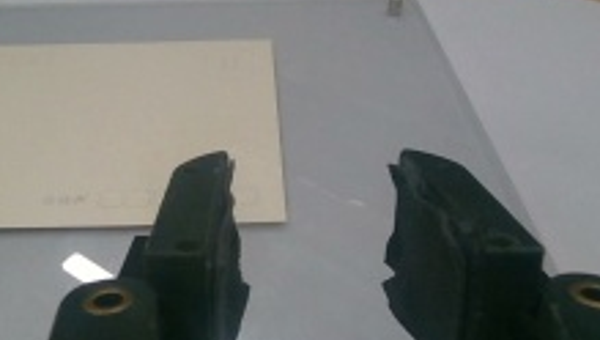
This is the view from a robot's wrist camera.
The spot at pixel 365,250 — depth?
(1) 66.4 cm
(2) 116.7 cm
(3) 37.8 cm
(4) 21.5 cm
=> (4) 21.5 cm
Guess how far the short stud located at 395,4 is from the lens.
(1) 35.3 cm
(2) 17.3 cm
=> (1) 35.3 cm
Depth of the spot at pixel 17,294 from the viewer?
(1) 13.2 cm
(2) 9.1 cm
(3) 6.3 cm
(4) 19.1 cm
=> (4) 19.1 cm
The spot at pixel 327,294 is it farther from camera than the spot at pixel 571,132?
(1) Yes
(2) No
=> (2) No
The spot at pixel 483,149 is how far from the camera?
(1) 26.0 cm
(2) 13.5 cm
=> (1) 26.0 cm
Can you tell how far the spot at pixel 384,12 is from the camera?
(1) 10.3 cm
(2) 19.0 cm
(3) 35.2 cm
(4) 5.6 cm
=> (3) 35.2 cm
Checking: how far is the spot at pixel 513,242 from my camera right now?
(1) 13.2 cm
(2) 7.5 cm
(3) 4.3 cm
=> (2) 7.5 cm
Can you estimate how far the short stud located at 395,4 is from the spot at pixel 327,294?
(1) 40.1 cm
(2) 75.5 cm
(3) 142.5 cm
(4) 21.2 cm
=> (4) 21.2 cm
